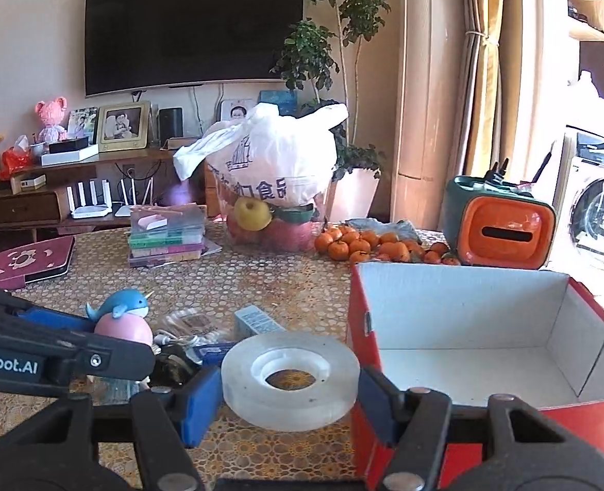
Operator: I want to know how far the point at (486, 164) is from the camera. Answer in a sentence.
Robot: The camera sees the point at (486, 164) at a depth of 149cm.
Operator: how far is the point at (449, 177) from the point at (302, 252) in real life
Answer in a sentence.
Robot: From the point at (302, 252) to the point at (449, 177) it is 116cm.
Operator: Distance between the point at (412, 364) and the point at (486, 164) please
Answer in a sentence.
Robot: The point at (412, 364) and the point at (486, 164) sit about 136cm from each other.
Operator: The point at (406, 128) is how far from the point at (402, 413)? Answer in a sentence.
Robot: The actual distance between the point at (402, 413) and the point at (406, 128) is close to 177cm.
Operator: From this vantage point, how far off is the point at (402, 413)? Answer in a sentence.
Robot: From the lens, the point at (402, 413) is about 9cm away.
Operator: Is the point at (302, 252) in front of the point at (412, 364), as seen from the camera? Answer yes or no.
Robot: No.
